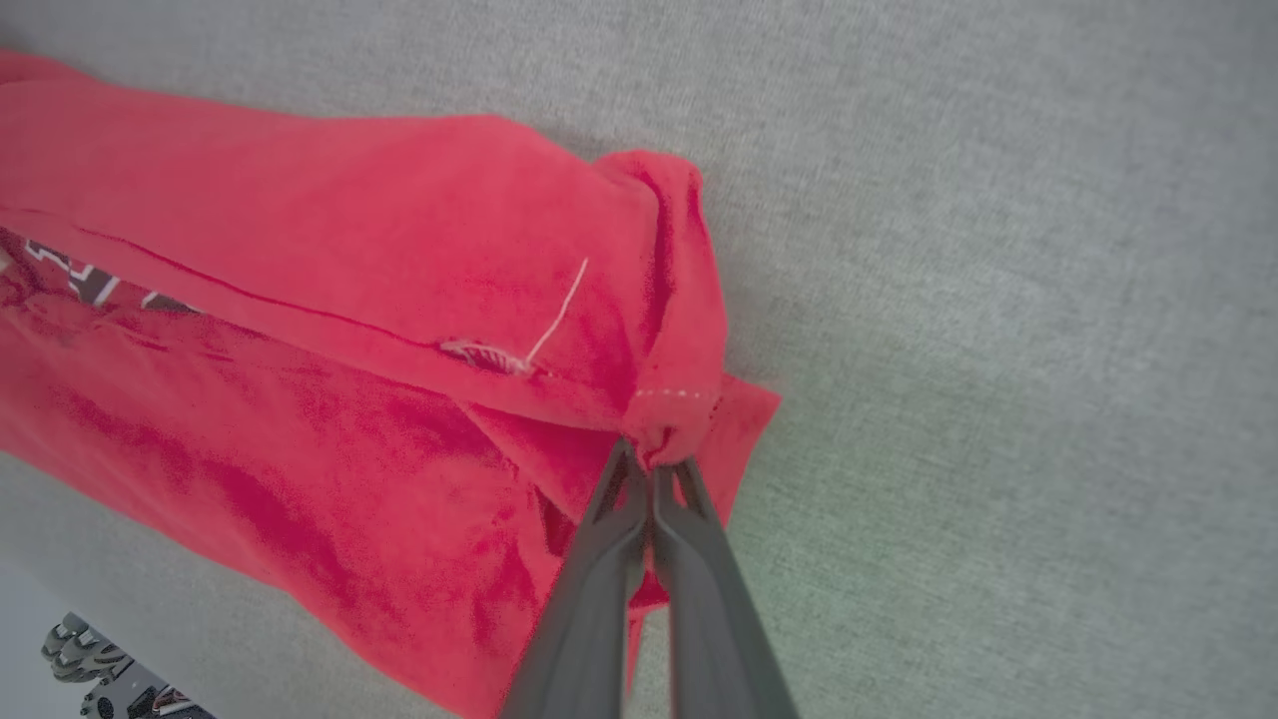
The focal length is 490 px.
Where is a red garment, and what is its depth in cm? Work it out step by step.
Pixel: (445, 283)
Edges: (335, 632), (403, 119)
Size in pixels = √((403 - 335)² + (632 - 119)²) = 517 px
Real size ≈ 16.4 cm
Depth = focal length × real size / size in pixels = 490 × 16.4 / 517 = 15.5 cm
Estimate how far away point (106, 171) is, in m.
0.170
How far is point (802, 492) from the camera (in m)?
0.134
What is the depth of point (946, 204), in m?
0.132
